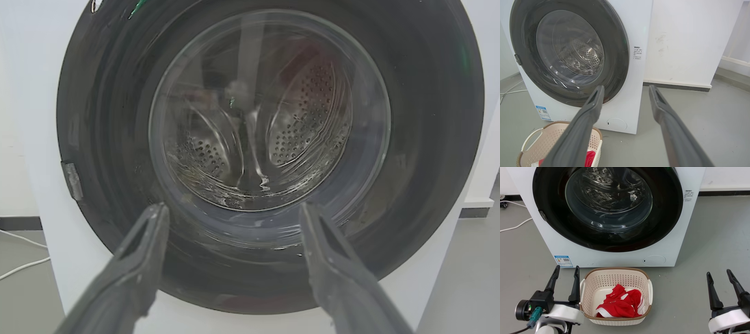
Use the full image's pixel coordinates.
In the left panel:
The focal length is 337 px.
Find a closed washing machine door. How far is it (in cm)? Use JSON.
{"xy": [421, 113], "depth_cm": 39.1}
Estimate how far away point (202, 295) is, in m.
0.48
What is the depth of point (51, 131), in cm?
39.7
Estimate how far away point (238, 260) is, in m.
0.47
